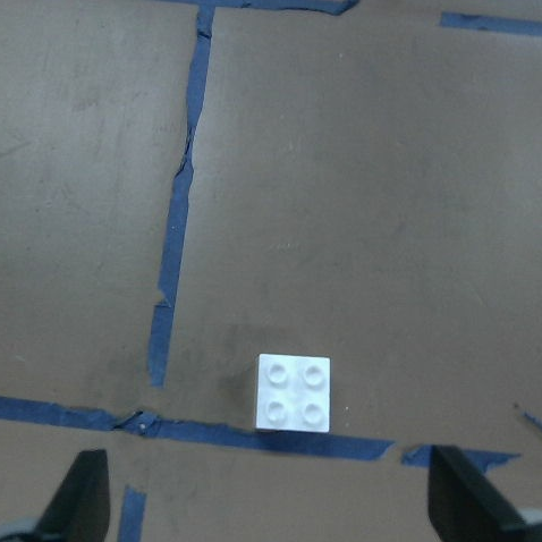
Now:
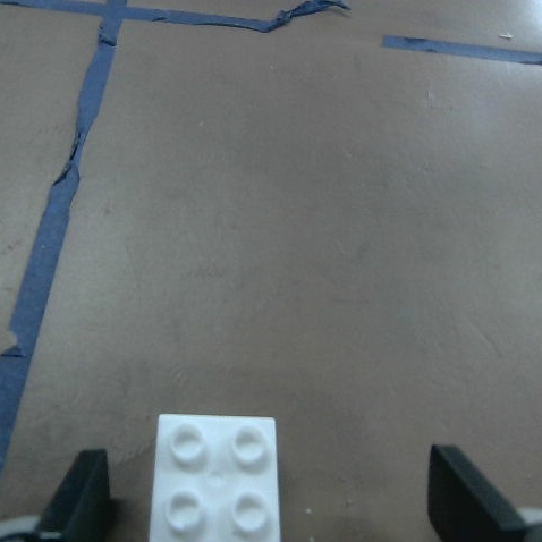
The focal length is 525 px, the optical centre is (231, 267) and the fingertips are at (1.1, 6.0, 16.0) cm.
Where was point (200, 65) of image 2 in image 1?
[281, 55]
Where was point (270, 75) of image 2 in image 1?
[339, 63]
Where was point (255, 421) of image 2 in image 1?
[317, 360]
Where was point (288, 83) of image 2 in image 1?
[354, 72]
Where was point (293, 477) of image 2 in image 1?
[338, 389]
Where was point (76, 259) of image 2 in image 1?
[196, 238]
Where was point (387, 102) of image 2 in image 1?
[435, 88]
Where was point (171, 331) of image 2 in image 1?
[262, 292]
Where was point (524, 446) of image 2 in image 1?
[493, 374]
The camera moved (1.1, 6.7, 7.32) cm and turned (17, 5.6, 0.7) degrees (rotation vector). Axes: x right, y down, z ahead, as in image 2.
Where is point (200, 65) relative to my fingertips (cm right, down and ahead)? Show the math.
In image 1: (281, 55)
Lens distortion: small
Without the rotation = (281, 55) rotated by (-17, -5.6, -0.7) degrees = (226, 222)
Parallax in y = 222 - 65 = 157 px
Pixels from centre = 222 - 267 = -45 px
Depth = (focal length * move down - pixels from centre * move ahead) / parallax = (525 * 6.7 - (-45) * 7.32) / 157 = (3517.5 - (-329.4)) / 157 = 3846.9 / 157 = 24.5 cm
Right of the camera = (x - centre x) * depth / focal length = (200 - 231) * 24.5 / 525 = -1.4 cm
Down from the camera = (y - centre y) * depth / focal length = (65 - 267) * 24.5 / 525 = -9.4 cm
Offset = (right, down, depth) - fingertips = (-1.4, -9.4, 24.5) - (1.1, 6.0, 16.0) = (-2.5, -15.4, 8.5) cm
Between the fingers? no
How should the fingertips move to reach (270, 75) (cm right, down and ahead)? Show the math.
In image 1: (339, 63)
Lens distortion: small
Without the rotation = (339, 63) rotated by (-17, -5.6, -0.7) degrees = (279, 229)
Parallax in y = 229 - 75 = 154 px
Pixels from centre = 229 - 267 = -38 px
Depth = (focal length * move down - pixels from centre * move ahead) / parallax = (525 * 6.7 - (-38) * 7.32) / 154 = (3517.5 - (-278.16)) / 154 = 3795.66 / 154 = 24.6 cm
Right of the camera = (x - centre x) * depth / focal length = (270 - 231) * 24.6 / 525 = 1.8 cm
Down from the camera = (y - centre y) * depth / focal length = (75 - 267) * 24.6 / 525 = -9.0 cm
Offset = (right, down, depth) - fingertips = (1.8, -9.0, 24.6) - (1.1, 6.0, 16.0) = (0.7, -15.0, 8.6) cm
Between the fingers? no
